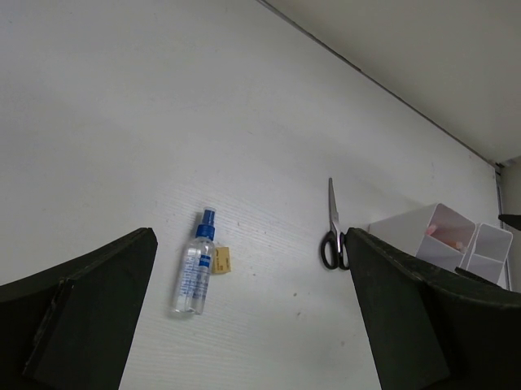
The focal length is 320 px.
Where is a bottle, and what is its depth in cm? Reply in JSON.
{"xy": [194, 272], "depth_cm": 36.3}
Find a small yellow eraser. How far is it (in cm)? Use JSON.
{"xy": [221, 266], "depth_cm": 40.6}
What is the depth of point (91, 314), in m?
0.095
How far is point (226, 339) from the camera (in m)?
0.393
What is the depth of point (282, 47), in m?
0.585
